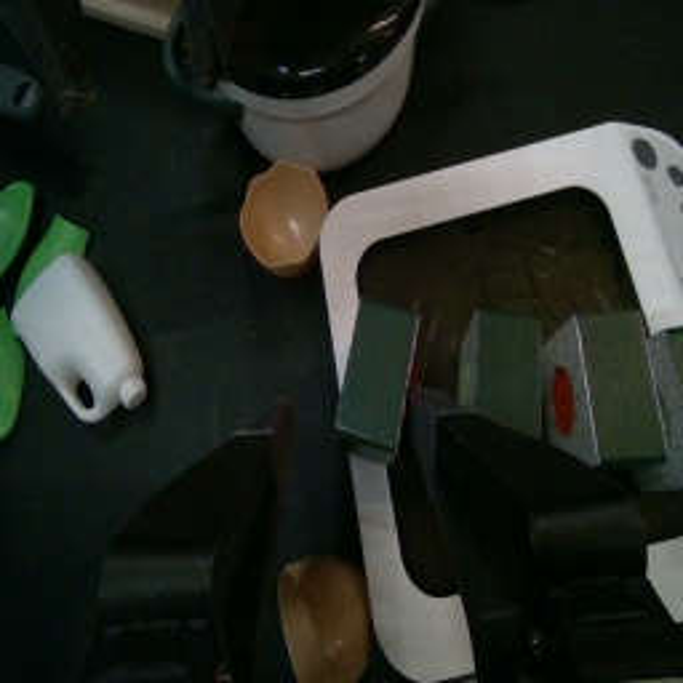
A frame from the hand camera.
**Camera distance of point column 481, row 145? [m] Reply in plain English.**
The camera's distance to point column 481, row 145 comes out to 0.223m.

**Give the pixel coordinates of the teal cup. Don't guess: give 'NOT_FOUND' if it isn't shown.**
NOT_FOUND

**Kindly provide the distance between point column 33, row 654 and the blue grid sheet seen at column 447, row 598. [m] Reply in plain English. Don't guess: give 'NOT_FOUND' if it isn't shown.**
NOT_FOUND

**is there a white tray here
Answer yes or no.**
Yes

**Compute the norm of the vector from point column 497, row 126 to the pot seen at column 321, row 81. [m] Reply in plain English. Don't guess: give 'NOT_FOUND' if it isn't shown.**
The 3D distance between point column 497, row 126 and the pot seen at column 321, row 81 comes to 0.105m.

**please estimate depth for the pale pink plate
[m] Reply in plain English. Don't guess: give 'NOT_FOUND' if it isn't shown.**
NOT_FOUND

